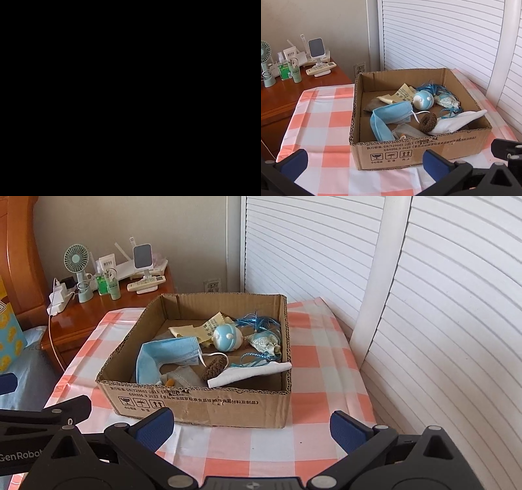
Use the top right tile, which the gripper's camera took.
To pick up the round blue toy at 423,100, how wide is it across? It's about 4.8 cm across.
how far apart the white cloth at 457,121 and the blue face mask at 388,113 roughly 13.8 cm
